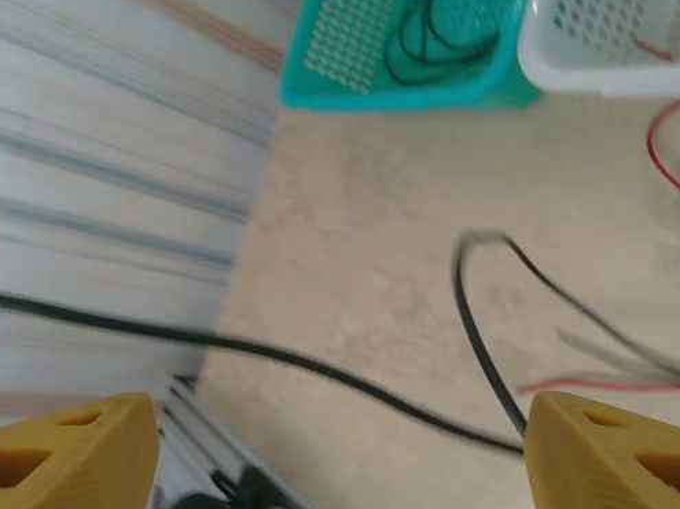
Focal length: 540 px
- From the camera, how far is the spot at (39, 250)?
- 0.631 meters
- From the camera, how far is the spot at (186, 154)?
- 0.719 meters
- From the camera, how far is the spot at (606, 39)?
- 0.359 meters
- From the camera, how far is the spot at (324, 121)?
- 0.643 meters
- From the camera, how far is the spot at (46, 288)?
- 0.645 meters
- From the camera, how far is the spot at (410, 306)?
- 0.496 meters
